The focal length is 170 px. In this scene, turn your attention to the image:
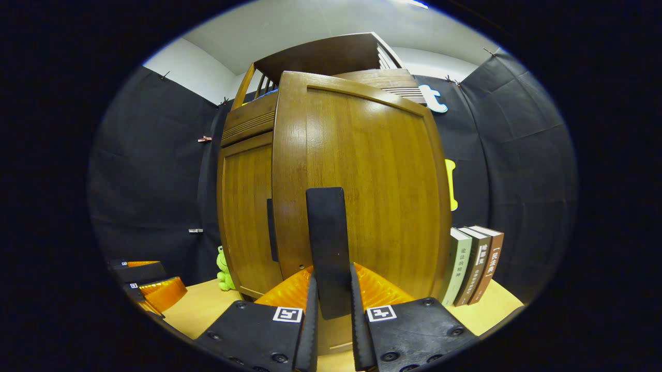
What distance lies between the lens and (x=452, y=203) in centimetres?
73.9

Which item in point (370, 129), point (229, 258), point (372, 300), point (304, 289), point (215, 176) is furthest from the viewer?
point (215, 176)

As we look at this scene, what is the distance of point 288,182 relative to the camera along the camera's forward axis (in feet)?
0.505

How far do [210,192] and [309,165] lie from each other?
1057mm

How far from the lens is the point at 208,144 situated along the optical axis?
915mm

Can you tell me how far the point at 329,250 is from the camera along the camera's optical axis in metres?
0.116

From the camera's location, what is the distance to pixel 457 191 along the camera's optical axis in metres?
0.738

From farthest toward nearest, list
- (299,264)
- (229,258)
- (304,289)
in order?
(229,258)
(299,264)
(304,289)

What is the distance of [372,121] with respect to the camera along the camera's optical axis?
199 mm

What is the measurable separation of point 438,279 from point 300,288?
0.294 meters

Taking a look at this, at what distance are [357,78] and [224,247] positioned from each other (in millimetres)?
627

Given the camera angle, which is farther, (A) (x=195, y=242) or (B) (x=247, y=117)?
(A) (x=195, y=242)

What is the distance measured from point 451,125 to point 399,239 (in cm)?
101.3

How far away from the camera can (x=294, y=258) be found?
0.476 feet

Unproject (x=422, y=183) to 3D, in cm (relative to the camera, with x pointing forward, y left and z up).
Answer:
(22.4, -13.6, 1.2)

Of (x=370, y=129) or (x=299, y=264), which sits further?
(x=370, y=129)

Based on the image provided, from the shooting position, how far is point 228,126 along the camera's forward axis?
419 mm

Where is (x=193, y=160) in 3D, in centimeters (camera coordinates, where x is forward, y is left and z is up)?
(81.4, 93.4, 22.7)

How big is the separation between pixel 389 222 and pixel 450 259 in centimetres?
33.4

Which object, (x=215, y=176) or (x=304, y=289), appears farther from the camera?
(x=215, y=176)

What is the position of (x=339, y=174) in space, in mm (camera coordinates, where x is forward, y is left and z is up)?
(175, -7, 18)

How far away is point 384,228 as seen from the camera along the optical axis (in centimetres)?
19.3

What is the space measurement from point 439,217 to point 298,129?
260 mm
